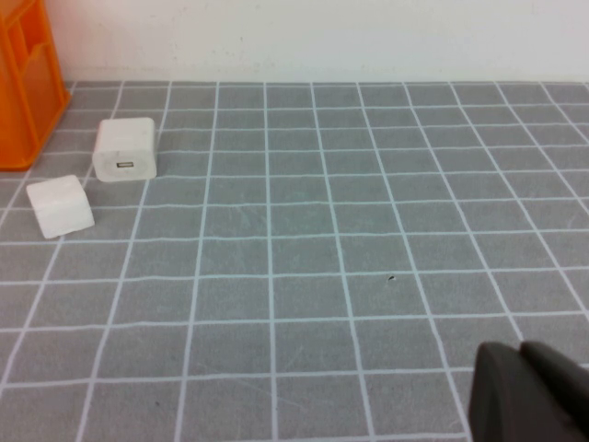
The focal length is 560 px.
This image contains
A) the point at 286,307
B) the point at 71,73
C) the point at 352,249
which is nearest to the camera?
the point at 286,307

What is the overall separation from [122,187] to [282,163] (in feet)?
0.474

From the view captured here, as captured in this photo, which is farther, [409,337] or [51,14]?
[51,14]

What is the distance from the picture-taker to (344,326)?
37.5 cm

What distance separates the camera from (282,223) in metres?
0.454

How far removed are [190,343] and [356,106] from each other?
0.360 meters

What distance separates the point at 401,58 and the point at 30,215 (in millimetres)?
433

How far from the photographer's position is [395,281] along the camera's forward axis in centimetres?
40.9

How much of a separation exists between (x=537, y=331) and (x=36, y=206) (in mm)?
366

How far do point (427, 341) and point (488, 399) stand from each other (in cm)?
27.3

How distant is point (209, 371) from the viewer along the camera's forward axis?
342mm

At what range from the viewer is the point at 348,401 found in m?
0.333

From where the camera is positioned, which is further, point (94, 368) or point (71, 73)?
point (71, 73)

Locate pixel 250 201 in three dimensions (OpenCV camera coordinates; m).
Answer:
(-0.036, -0.027, 0.475)

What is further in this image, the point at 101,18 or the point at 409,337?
the point at 101,18

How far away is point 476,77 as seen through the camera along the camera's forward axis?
2.211 ft

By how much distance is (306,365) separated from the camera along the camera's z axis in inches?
13.76

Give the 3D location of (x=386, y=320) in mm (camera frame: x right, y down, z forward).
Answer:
(64, 60, 381)

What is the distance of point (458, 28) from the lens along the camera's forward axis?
0.632 m

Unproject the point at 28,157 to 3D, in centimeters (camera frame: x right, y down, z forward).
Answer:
(-23.0, -6.7, 49.3)

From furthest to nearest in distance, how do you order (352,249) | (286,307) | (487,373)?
(352,249)
(286,307)
(487,373)

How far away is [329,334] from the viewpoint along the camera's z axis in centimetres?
36.9

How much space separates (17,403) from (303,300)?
0.185 meters
